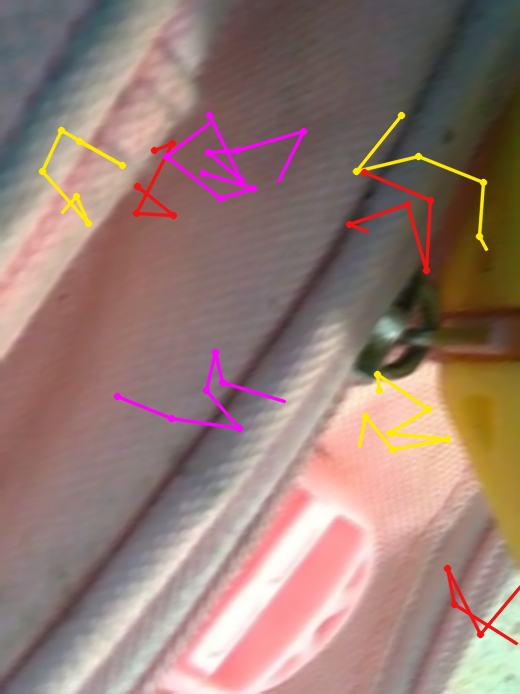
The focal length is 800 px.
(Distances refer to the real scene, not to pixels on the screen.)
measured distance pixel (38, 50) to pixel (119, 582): 4.5 centimeters.
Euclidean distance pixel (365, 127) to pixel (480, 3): 1.5 centimeters.
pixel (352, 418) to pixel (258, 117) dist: 4.7 centimeters.
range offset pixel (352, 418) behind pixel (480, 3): 3.4 centimeters.
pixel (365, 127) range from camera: 7.1 centimeters.
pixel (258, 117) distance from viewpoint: 7.2 centimeters.
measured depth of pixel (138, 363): 7.1 centimeters.
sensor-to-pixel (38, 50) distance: 6.2 centimeters.
